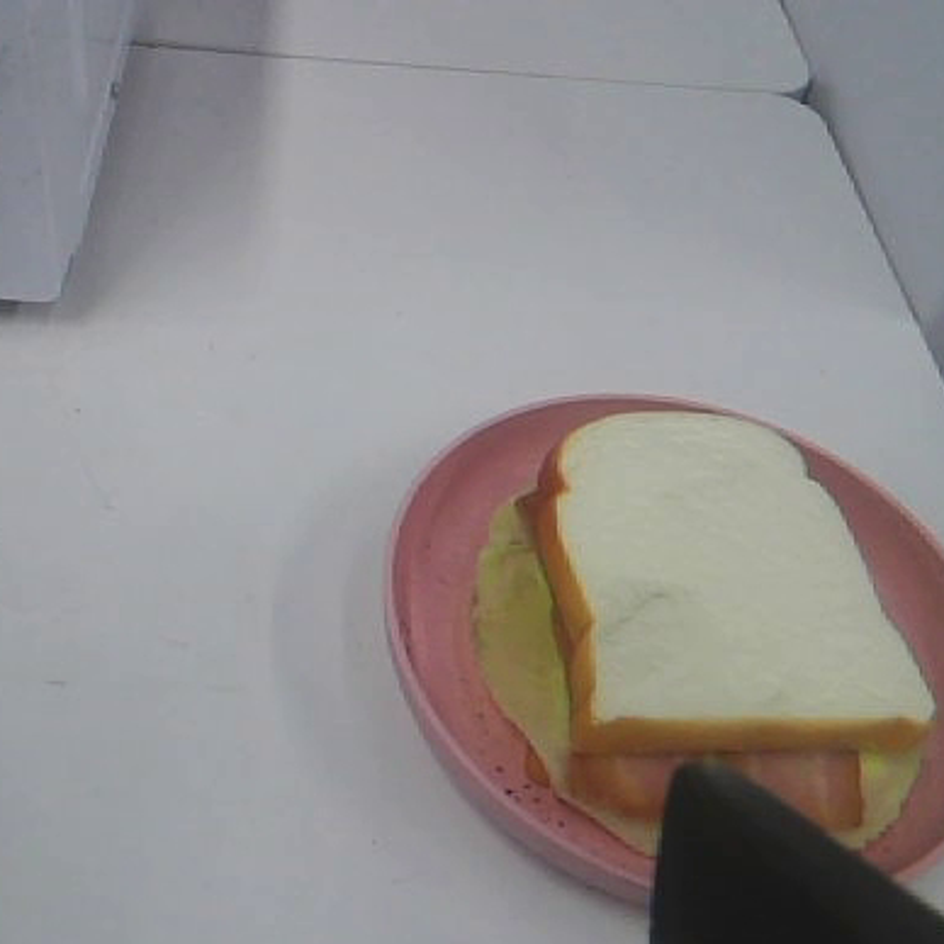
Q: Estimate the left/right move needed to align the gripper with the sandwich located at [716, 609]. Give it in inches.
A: 5.3 inches to the right
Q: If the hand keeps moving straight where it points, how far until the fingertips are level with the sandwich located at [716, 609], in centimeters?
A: about 25.3 centimeters
